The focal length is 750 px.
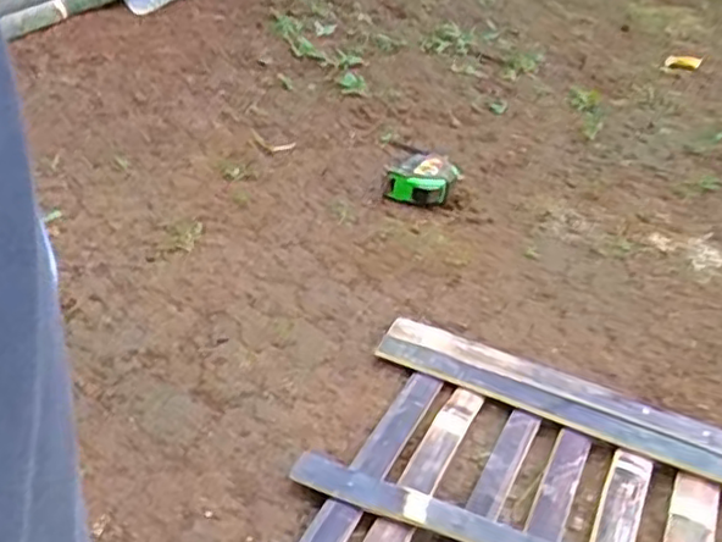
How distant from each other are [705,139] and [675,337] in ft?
1.511

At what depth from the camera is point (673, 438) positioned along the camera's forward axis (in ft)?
1.893

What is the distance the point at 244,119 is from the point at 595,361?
60.0 cm

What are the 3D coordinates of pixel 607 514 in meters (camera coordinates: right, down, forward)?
(0.173, 0.170, 0.527)

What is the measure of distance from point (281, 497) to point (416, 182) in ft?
1.443

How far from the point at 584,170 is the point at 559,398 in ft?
1.552

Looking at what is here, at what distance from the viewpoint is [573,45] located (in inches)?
57.39

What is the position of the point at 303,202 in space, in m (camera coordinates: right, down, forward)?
(-0.066, -0.078, 0.857)

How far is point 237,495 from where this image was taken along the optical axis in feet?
1.721

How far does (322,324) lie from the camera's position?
68.0 cm

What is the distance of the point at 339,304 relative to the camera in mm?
709

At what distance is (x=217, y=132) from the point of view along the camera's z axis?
1.010 meters

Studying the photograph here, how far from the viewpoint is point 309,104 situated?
3.698 ft

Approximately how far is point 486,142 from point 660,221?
10.82 inches

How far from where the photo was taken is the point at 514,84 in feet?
4.029

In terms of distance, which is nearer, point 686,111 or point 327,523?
point 327,523

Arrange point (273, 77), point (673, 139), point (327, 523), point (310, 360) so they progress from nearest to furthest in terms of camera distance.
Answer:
point (327, 523) < point (310, 360) < point (673, 139) < point (273, 77)

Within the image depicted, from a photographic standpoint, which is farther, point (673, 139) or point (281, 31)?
point (281, 31)

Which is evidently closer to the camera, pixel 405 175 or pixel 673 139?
pixel 405 175

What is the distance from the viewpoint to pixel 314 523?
0.499m

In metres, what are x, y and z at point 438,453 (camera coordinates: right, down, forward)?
(0.057, 0.133, 0.552)

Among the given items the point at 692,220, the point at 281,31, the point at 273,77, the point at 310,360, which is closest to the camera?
the point at 310,360

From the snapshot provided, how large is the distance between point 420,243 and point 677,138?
0.486 m
